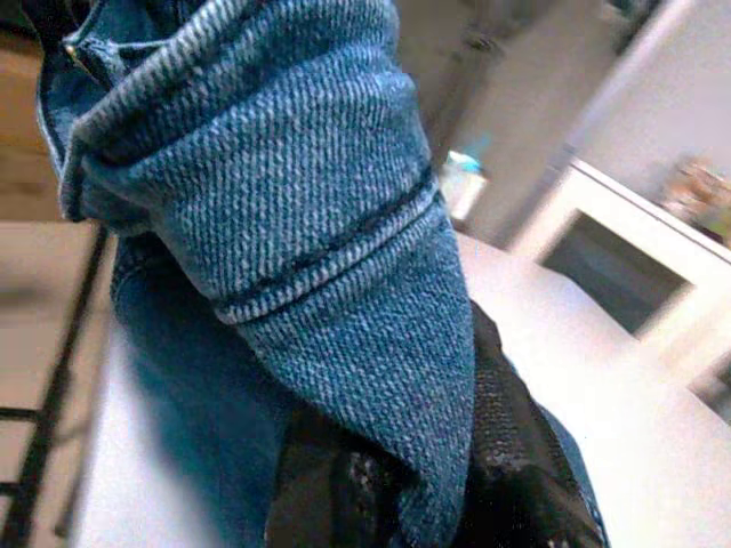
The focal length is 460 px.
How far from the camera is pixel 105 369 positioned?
0.187 m

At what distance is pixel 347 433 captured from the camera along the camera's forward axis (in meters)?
0.056

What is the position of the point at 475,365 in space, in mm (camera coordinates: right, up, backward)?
(15, -13, -63)

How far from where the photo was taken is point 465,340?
0.061 m

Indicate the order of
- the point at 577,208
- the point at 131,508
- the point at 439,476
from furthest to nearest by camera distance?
the point at 577,208 > the point at 131,508 > the point at 439,476

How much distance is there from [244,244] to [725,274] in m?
0.989

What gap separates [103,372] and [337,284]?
16.9 cm

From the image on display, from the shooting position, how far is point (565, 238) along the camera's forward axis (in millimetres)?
954

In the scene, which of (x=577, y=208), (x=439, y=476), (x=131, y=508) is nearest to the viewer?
(x=439, y=476)

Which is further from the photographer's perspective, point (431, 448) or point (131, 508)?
point (131, 508)

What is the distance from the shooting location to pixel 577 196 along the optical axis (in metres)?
0.926

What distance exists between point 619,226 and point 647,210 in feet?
0.197

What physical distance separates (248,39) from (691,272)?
0.983 metres

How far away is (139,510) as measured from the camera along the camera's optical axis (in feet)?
0.491

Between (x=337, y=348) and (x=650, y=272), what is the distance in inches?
38.52

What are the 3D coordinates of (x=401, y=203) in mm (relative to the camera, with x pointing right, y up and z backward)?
(5, 9, -62)

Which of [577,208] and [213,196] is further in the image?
[577,208]

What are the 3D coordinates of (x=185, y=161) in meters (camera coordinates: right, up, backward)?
(-0.022, 0.013, -0.057)

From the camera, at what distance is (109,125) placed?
61 mm

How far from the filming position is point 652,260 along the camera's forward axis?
0.867 metres

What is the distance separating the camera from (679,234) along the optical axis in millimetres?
846

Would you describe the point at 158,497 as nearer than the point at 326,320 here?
No
